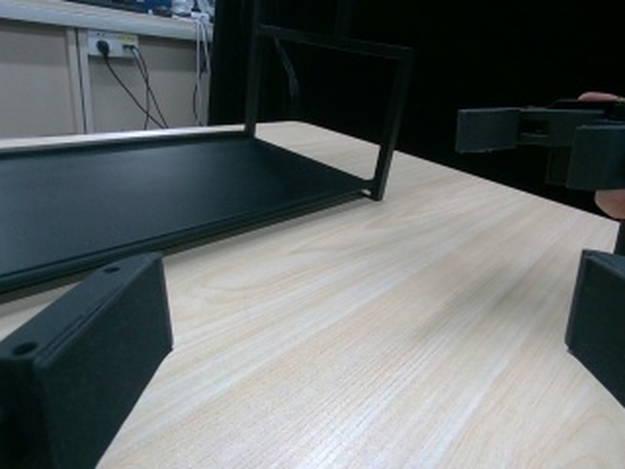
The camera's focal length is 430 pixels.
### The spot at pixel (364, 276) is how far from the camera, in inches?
11.1 inches

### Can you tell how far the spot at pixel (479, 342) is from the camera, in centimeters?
23.3 centimeters

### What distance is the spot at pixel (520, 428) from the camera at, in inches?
7.1 inches

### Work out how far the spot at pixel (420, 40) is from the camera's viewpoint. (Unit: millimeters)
1108 millimeters

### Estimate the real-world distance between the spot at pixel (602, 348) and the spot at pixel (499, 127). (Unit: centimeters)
18.4 centimeters

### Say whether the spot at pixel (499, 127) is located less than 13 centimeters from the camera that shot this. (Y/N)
N

